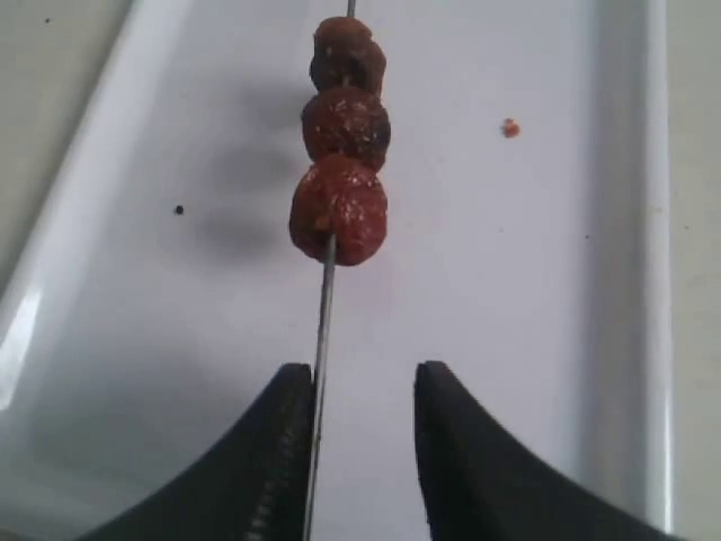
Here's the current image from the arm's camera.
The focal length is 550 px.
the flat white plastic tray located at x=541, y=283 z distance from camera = 16.5 centimeters
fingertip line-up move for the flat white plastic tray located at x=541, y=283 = right: 5.3 centimeters / up: 0.6 centimeters
